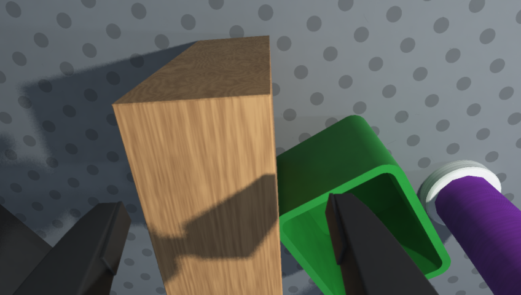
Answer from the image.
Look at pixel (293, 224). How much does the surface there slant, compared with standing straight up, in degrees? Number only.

0

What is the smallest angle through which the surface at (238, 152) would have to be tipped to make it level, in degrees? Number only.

0

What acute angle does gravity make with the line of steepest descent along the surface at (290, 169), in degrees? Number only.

0

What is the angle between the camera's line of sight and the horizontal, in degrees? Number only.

64

